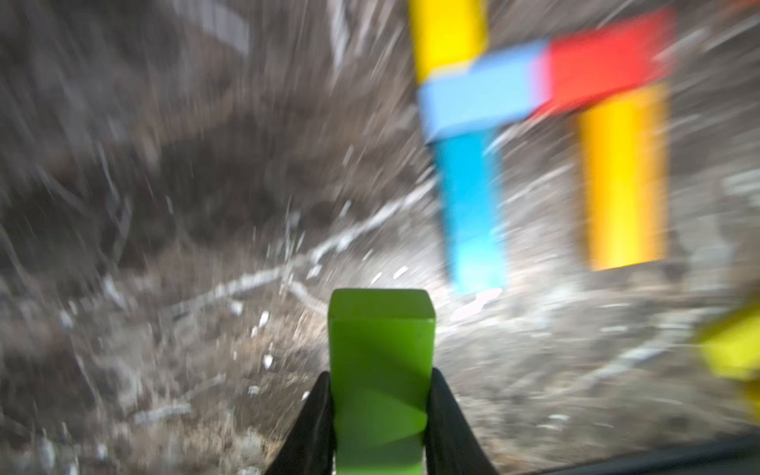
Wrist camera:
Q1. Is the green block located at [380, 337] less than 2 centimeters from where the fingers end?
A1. No

